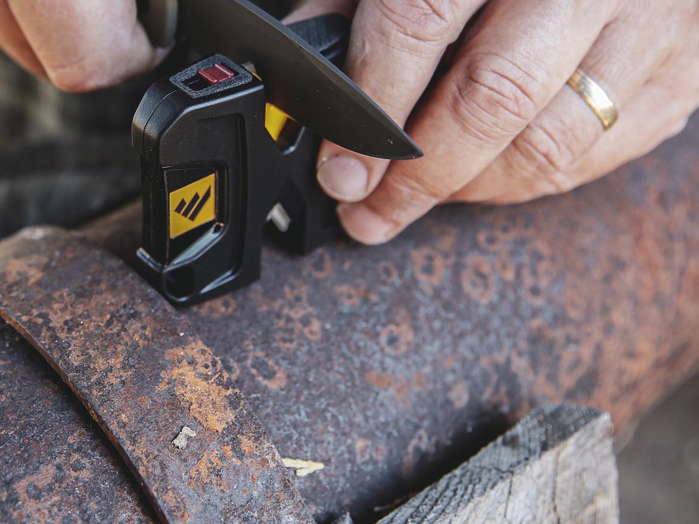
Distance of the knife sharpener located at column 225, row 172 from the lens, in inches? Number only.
11.8
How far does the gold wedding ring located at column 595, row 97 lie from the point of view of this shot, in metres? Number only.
0.329
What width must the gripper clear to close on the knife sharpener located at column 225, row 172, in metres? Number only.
0.052
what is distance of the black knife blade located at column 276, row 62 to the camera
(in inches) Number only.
12.1
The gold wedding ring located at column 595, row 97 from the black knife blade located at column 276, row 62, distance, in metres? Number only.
0.087
